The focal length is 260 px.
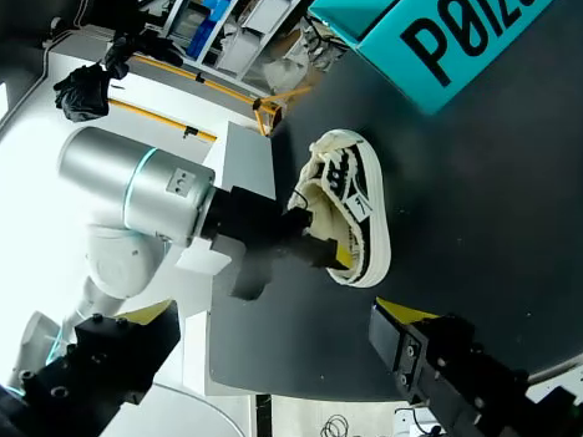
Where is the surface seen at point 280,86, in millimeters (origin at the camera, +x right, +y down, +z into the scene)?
(-95, -1350, 2444)

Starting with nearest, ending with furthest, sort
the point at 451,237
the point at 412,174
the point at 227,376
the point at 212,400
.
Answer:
the point at 451,237 → the point at 412,174 → the point at 227,376 → the point at 212,400

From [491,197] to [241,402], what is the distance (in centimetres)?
188.6

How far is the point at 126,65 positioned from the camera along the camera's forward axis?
1533 mm

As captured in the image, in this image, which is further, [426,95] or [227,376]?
[227,376]

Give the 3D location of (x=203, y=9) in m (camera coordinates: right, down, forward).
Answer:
(-0.869, -2.159, 1.946)

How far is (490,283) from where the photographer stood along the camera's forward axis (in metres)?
0.203

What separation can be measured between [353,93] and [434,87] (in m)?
0.233

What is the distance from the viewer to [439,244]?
10.52 inches

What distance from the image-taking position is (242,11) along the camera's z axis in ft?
5.789

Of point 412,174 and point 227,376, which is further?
point 227,376

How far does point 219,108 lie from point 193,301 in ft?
5.580

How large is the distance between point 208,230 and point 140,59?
228.4 centimetres

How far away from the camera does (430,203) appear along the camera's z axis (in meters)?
0.290

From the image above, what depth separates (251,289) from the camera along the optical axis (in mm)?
262

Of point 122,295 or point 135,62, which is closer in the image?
point 122,295

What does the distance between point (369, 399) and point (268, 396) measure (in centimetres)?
165.3

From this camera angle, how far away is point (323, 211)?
36.6cm

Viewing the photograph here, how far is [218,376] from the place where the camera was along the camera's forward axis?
63.4 centimetres

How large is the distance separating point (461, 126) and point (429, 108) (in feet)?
0.176

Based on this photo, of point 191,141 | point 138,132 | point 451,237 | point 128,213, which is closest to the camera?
point 128,213

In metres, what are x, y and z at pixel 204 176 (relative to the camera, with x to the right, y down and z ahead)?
(-0.090, -0.044, 0.260)

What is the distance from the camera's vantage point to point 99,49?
1.543m
